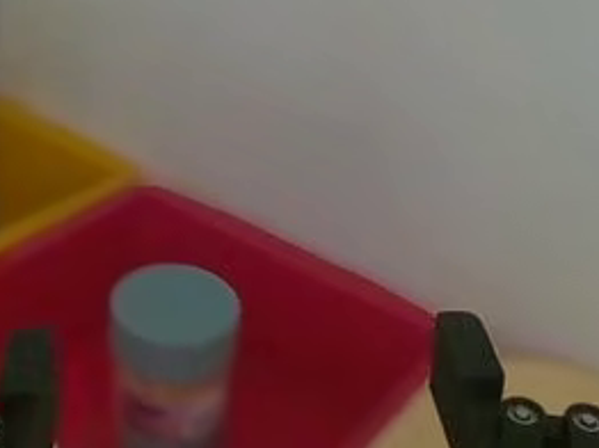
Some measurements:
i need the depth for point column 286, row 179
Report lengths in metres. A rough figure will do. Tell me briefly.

The distance from the camera to point column 286, row 179 is 0.42m.

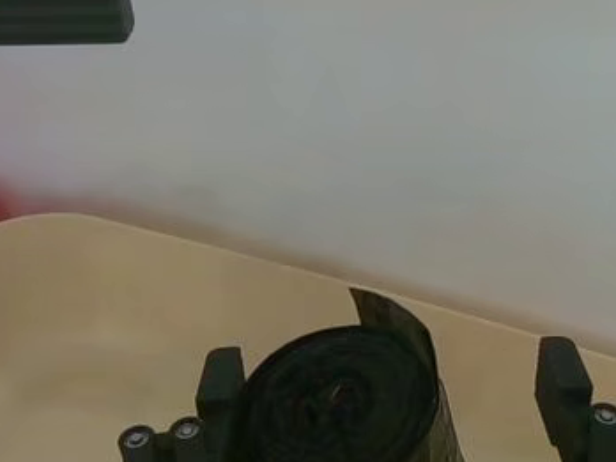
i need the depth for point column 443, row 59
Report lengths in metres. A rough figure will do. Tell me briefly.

The distance from the camera to point column 443, row 59 is 0.22m.

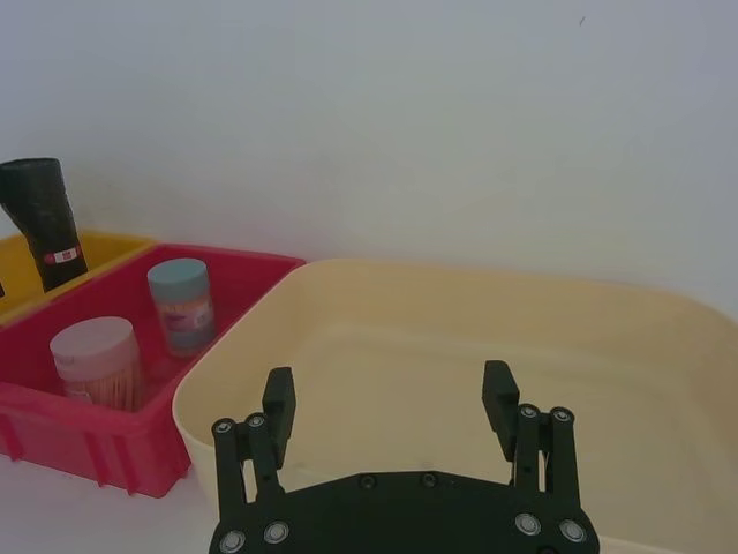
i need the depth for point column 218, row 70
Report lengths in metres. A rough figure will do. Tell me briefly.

The distance from the camera to point column 218, row 70 is 0.42m.

